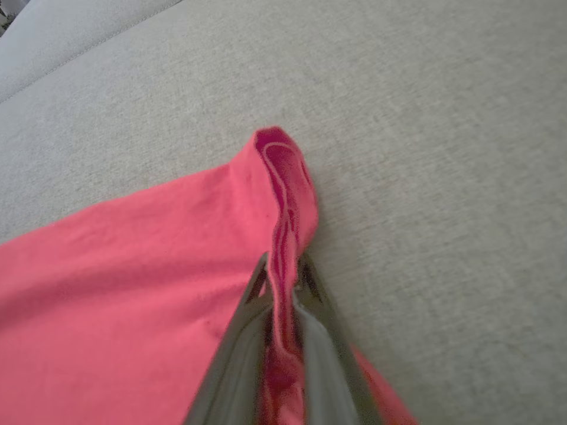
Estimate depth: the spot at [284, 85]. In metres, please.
About 0.154 metres from the camera.
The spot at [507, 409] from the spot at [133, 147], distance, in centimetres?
They're about 18.6 centimetres apart.
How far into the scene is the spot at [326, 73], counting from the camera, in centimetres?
Somewhere near 15.1 centimetres.
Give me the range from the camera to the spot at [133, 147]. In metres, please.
Roughly 0.158 metres from the viewpoint.
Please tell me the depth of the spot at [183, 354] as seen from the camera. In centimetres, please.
It's about 9.1 centimetres away.
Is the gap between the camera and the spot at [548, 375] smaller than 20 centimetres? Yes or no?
Yes
